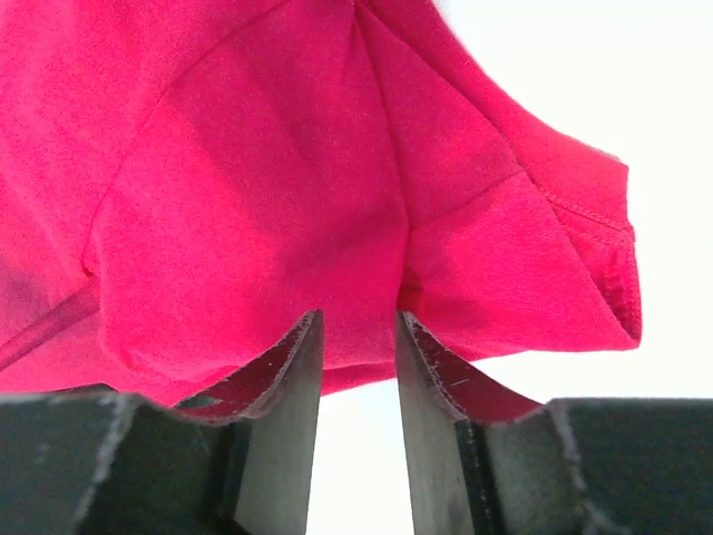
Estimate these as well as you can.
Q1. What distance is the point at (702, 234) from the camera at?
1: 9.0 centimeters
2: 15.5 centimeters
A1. 2: 15.5 centimeters

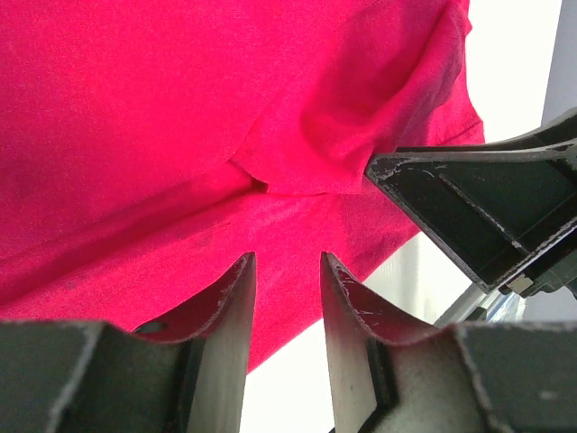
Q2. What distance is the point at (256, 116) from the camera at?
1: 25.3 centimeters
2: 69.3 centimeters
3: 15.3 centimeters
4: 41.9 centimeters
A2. 3: 15.3 centimeters

